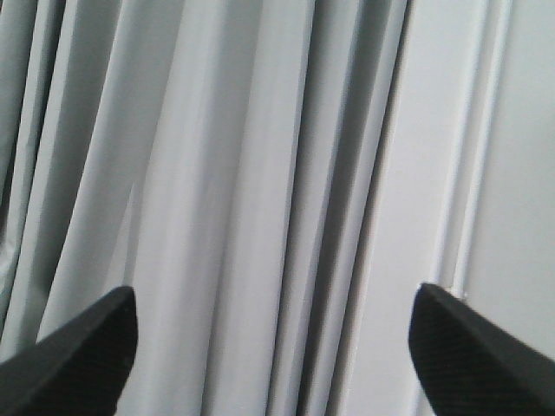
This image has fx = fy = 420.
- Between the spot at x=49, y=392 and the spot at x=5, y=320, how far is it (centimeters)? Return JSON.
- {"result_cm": 75.0}
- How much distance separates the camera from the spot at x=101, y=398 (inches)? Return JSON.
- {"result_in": 3.7}
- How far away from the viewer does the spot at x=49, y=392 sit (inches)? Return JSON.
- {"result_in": 2.8}
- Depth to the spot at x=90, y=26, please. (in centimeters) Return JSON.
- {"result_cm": 72.0}
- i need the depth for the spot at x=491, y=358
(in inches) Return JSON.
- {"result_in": 3.1}
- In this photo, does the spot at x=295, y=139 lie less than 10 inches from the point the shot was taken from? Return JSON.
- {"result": false}
